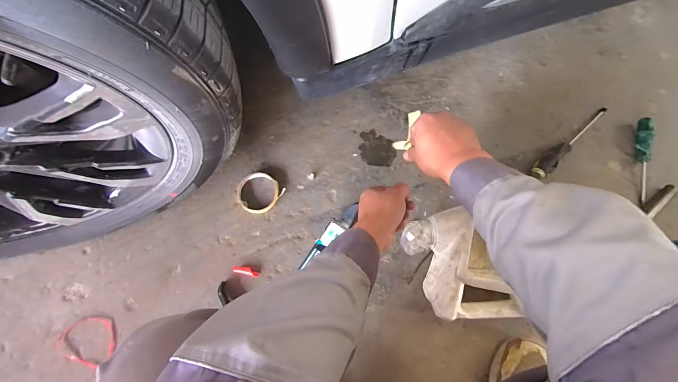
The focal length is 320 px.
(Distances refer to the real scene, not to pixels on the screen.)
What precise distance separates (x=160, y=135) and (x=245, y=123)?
0.31 metres

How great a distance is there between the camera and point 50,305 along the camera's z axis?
1.922ft

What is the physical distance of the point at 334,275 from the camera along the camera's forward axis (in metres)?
0.33

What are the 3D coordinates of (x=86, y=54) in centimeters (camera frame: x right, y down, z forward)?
(-19.0, -10.3, 24.2)

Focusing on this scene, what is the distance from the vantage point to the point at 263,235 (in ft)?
2.09

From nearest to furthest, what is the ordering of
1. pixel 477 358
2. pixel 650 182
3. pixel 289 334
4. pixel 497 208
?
pixel 289 334, pixel 497 208, pixel 477 358, pixel 650 182

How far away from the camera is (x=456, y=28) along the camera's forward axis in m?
0.38

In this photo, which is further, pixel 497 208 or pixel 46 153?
pixel 46 153

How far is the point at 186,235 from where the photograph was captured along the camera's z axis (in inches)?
24.77

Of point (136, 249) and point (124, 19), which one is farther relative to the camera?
point (136, 249)

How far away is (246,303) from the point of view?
0.970ft

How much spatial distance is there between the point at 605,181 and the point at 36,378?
115.4cm

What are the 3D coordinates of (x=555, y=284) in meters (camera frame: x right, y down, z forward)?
(0.164, 0.070, 0.243)

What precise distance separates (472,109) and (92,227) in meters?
0.77

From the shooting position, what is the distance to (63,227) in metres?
0.54

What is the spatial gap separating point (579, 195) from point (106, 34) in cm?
40.1

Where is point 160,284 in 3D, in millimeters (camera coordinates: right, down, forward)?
(-335, 175, 606)

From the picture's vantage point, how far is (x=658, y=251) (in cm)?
21.3

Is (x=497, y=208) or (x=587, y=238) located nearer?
(x=587, y=238)

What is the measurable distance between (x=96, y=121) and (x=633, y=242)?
19.58 inches

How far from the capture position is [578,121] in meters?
0.72

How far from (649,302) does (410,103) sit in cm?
58.0

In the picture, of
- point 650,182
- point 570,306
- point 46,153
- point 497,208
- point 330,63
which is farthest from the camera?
point 650,182
